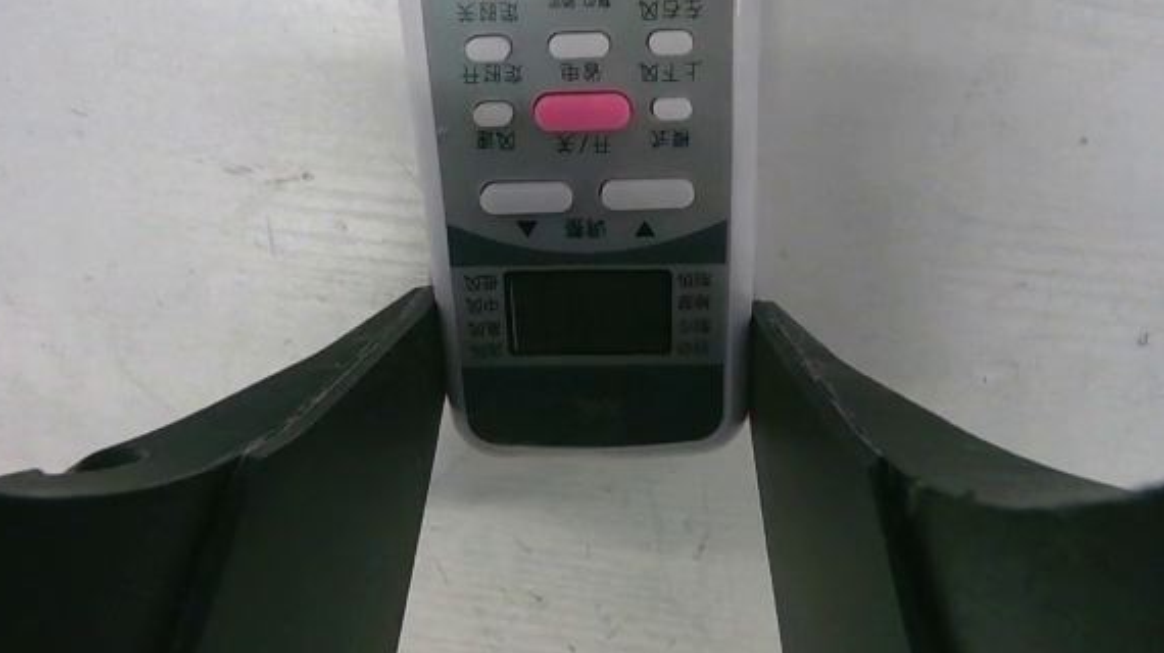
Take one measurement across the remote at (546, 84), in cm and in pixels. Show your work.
Actual span ≈ 4.9 cm
Opposite edges: (413, 84), (754, 84)
Apparent span = 754 - 413 = 341 px
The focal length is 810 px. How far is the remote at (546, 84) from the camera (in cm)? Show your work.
Distance from the camera = focal length · actual span / apparent span = 810 · 4.9 / 341 = 11.6 cm
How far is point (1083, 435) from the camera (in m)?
0.159
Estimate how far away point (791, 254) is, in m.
0.145
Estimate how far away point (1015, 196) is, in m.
0.141
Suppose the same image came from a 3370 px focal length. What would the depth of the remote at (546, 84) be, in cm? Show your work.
Distance from the camera = focal length · actual span / apparent span = 3370 · 4.9 / 341 = 48.4 cm
